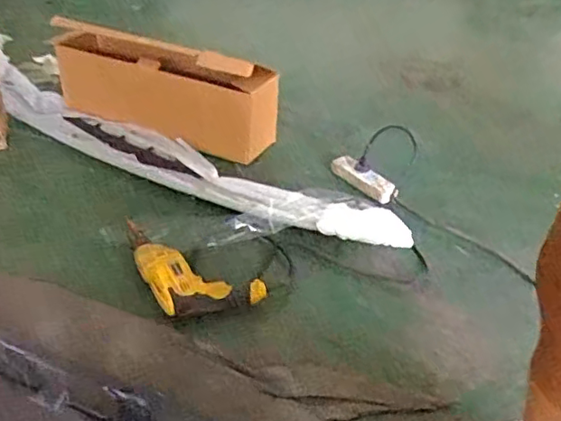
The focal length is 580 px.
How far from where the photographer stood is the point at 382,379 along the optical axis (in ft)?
2.914

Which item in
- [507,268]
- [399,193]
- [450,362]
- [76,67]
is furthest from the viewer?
[76,67]

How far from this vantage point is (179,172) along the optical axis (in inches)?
51.19

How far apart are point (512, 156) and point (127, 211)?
1206mm

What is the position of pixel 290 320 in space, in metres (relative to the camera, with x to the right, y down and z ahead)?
(0.017, 0.185, 0.972)

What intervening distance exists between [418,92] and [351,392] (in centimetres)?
112.8

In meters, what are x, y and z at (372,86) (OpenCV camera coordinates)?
(0.275, -0.370, 1.723)

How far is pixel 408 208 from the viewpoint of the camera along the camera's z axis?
1.234 m

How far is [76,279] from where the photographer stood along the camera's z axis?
1.070 metres

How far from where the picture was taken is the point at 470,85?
1.840 m

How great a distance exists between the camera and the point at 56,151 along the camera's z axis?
1379 millimetres

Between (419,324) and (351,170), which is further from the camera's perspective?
(351,170)

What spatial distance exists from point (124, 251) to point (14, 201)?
0.292m

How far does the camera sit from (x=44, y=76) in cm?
174.3

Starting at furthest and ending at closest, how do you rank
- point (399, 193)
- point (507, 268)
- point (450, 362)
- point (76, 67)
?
point (76, 67)
point (399, 193)
point (507, 268)
point (450, 362)

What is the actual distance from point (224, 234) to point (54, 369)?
0.435m

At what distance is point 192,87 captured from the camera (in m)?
1.346

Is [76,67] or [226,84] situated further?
[76,67]

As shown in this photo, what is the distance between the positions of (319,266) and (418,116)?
809 mm

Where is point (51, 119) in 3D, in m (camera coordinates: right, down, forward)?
(-0.576, -0.228, 1.460)

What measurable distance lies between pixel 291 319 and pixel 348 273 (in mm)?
168

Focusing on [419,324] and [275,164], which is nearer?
[419,324]

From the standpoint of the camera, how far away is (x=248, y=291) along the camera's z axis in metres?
0.988
